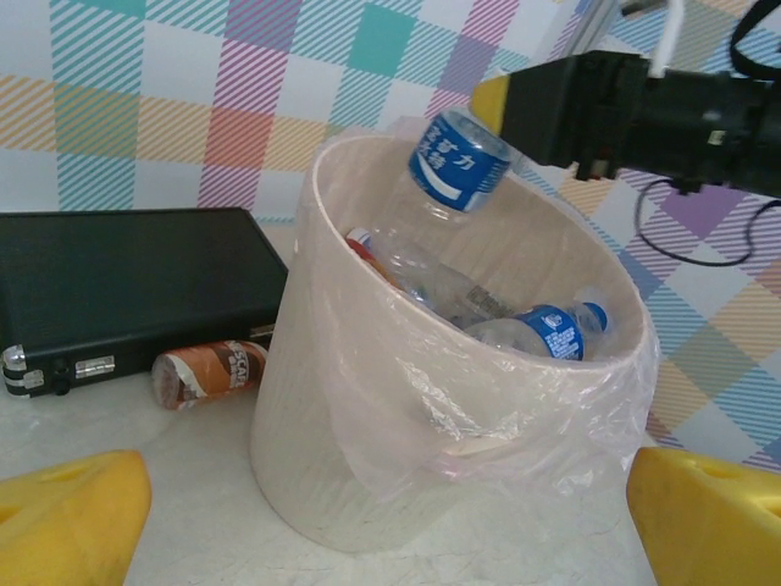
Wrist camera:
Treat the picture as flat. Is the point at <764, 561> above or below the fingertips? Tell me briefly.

The point at <764, 561> appears below the fingertips in the picture.

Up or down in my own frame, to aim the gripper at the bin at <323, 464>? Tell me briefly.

Move down.

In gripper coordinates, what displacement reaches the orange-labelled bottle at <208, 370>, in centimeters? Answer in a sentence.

It's 16.3 centimetres to the left, 18.5 centimetres down and 30.0 centimetres forward.

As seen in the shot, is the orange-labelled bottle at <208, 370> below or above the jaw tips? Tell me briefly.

In the shot, the orange-labelled bottle at <208, 370> is above the jaw tips.

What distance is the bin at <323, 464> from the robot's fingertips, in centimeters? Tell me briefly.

approx 27.4 centimetres

